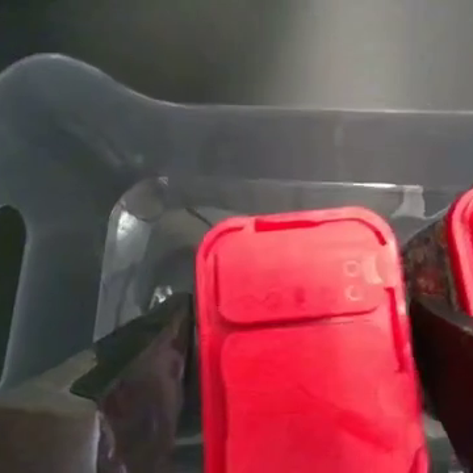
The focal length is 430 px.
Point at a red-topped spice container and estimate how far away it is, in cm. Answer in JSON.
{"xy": [306, 327], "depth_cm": 9.1}
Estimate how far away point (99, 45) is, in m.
0.228
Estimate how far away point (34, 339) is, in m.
0.134
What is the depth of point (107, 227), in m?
0.196
